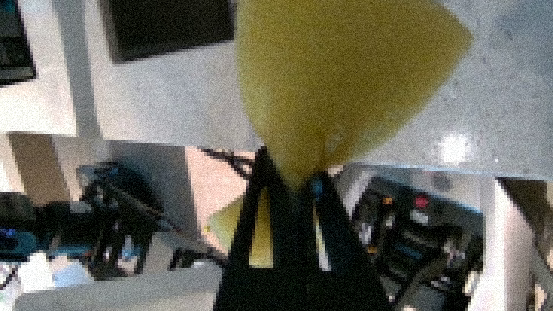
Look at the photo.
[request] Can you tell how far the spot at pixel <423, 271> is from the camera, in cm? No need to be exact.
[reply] 91 cm
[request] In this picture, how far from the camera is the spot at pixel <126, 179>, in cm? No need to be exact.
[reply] 218 cm
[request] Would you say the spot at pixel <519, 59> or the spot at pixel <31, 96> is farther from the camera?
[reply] The spot at pixel <31, 96>
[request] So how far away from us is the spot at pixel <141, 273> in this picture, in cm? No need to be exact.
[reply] 53 cm
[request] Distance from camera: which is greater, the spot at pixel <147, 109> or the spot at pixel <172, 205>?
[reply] The spot at pixel <172, 205>
